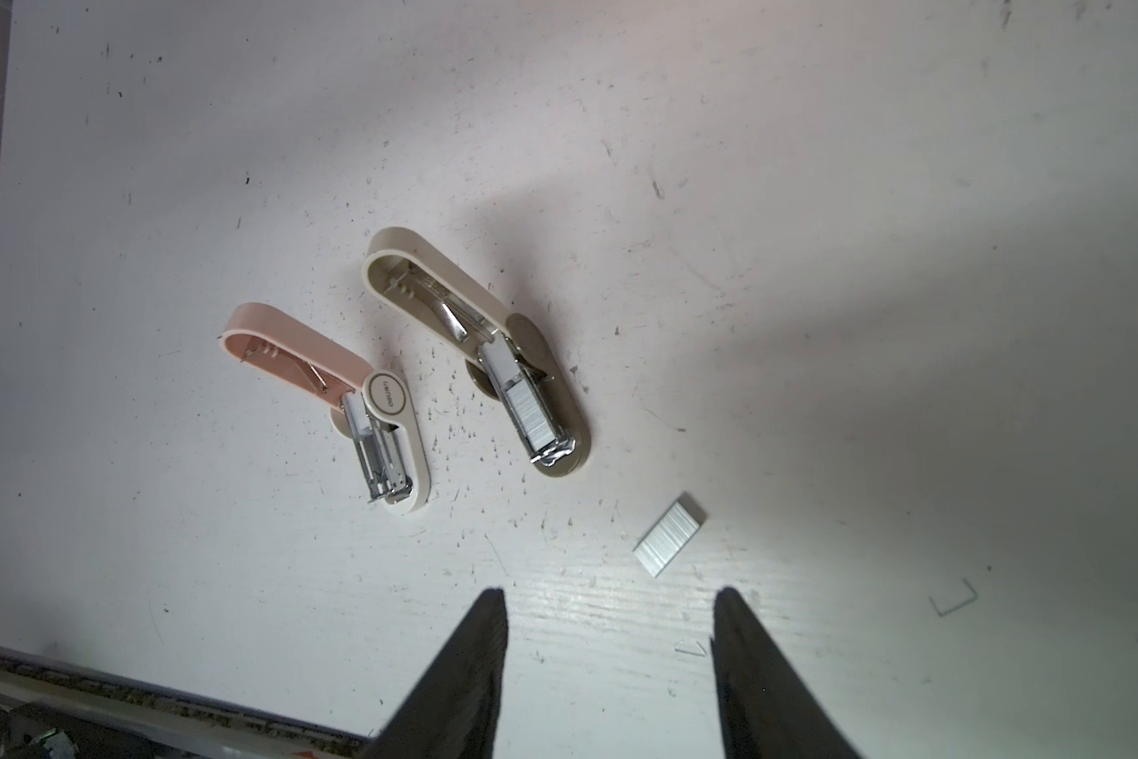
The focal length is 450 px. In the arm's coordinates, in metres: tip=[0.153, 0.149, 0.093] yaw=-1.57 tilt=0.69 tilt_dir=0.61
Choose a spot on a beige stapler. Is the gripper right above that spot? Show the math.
Beige stapler: at (484, 350)
Where the gripper would land: (699, 513)
Error right in the image ≈ -0.085 m
Error up in the image ≈ 0.060 m
Image right, in the arm's axes = (cos(yaw), sin(yaw)) = (cos(-1.57), sin(-1.57)) = (0.001, -1.000)
Image up, in the arm's axes = (-sin(yaw), cos(yaw)) = (1.000, 0.001)
Move = error right × image right + error up × image up = -0.085 × (0.001, -1.000) + 0.060 × (1.000, 0.001) = (0.060, 0.085) m
Target = tip + move = (0.153, 0.149) + (0.060, 0.085) = (0.213, 0.234) m
Distance to move = √(0.060² + 0.085²) = 0.104 m
Lined up (within 0.02 m)? 0.104 ≥ 0.02, so no
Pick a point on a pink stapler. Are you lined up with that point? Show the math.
Pink stapler: at (334, 391)
Where the gripper would land: (699, 513)
Error right in the image ≈ -0.169 m
Error up in the image ≈ 0.044 m
Image right, in the arm's axes = (cos(yaw), sin(yaw)) = (cos(-1.57), sin(-1.57)) = (0.001, -1.000)
Image up, in the arm's axes = (-sin(yaw), cos(yaw)) = (1.000, 0.001)
Move = error right × image right + error up × image up = -0.169 × (0.001, -1.000) + 0.044 × (1.000, 0.001) = (0.044, 0.169) m
Target = tip + move = (0.153, 0.149) + (0.044, 0.169) = (0.197, 0.318) m
Distance to move = √(0.044² + 0.169²) = 0.175 m
Lined up (within 0.02 m)? 0.175 ≥ 0.02, so no
